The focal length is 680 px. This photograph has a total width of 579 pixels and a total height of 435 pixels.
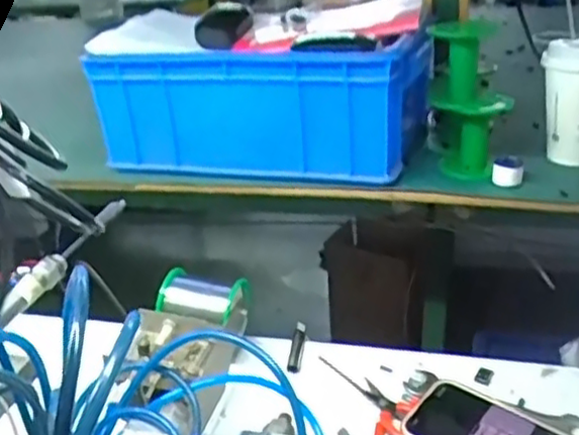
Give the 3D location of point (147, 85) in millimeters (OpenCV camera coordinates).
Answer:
(-145, -135, 697)

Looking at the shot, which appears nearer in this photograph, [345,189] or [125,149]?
[345,189]

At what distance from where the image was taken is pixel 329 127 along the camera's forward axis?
2.163 ft

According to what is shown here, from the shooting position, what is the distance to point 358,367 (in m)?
0.64

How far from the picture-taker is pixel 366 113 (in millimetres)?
636

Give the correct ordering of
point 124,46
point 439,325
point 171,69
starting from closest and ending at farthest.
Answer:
1. point 171,69
2. point 124,46
3. point 439,325

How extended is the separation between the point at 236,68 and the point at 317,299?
124.0 centimetres

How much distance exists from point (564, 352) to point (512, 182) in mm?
379

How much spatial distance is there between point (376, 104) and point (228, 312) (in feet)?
0.77

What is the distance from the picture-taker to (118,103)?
2.357 ft

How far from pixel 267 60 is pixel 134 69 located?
146 millimetres

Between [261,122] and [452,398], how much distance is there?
32.0 cm

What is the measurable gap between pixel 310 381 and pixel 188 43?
1.283 ft

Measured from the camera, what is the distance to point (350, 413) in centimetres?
58.3

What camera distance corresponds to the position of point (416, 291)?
129.2 centimetres

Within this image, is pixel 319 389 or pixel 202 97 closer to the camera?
pixel 319 389

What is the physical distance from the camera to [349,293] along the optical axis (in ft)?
6.14

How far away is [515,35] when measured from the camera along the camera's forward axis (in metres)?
1.03

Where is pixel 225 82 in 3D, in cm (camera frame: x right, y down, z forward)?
(-6.2, -13.3, 67.1)

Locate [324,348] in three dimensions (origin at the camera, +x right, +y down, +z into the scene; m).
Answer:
(0.034, 0.128, 0.661)

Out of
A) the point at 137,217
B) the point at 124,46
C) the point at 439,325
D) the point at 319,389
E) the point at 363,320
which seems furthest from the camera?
the point at 137,217

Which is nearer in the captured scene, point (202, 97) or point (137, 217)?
point (202, 97)

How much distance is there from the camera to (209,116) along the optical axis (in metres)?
0.70
